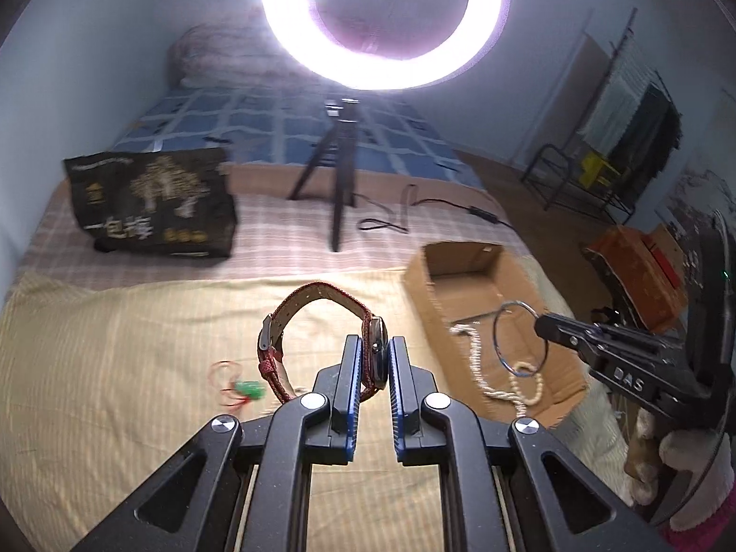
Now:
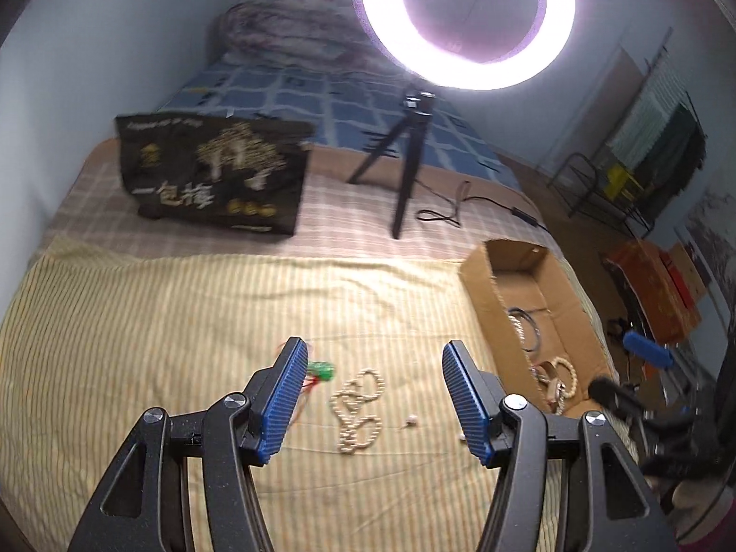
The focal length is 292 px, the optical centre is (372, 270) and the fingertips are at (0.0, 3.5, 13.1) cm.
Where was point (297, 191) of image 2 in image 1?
[227, 214]
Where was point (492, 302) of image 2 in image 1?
[430, 310]
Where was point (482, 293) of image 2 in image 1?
[422, 301]
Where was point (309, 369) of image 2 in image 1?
[239, 389]
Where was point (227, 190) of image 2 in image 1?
[161, 220]
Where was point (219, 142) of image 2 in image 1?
[148, 176]
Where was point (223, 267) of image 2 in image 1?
[164, 294]
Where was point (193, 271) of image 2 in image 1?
[138, 299]
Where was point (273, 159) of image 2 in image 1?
[197, 187]
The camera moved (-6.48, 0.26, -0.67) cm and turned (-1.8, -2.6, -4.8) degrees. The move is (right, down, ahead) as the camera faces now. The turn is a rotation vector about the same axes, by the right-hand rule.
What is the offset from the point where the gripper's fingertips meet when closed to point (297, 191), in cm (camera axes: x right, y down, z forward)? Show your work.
Match in image 1: (227, 214)
Lens distortion: too large to triangulate
Depth by eye: about 30.1 cm
Right of the camera: about -8.1 cm
Down from the camera: about -8.5 cm
Offset = (right, down, depth) - fingertips = (-8.1, -8.5, 30.1) - (0.0, 3.5, 13.1) = (-8.1, -12.0, 17.0) cm
Between the fingers? no
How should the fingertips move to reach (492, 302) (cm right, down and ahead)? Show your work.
Match in image 1: (430, 310)
Lens distortion: too large to triangulate
Depth by eye: about 32.0 cm
Right of the camera: about 14.1 cm
Down from the camera: about 3.8 cm
Offset = (right, down, depth) - fingertips = (14.1, 3.8, 32.0) - (0.0, 3.5, 13.1) = (14.1, 0.3, 18.9) cm
Between the fingers? no
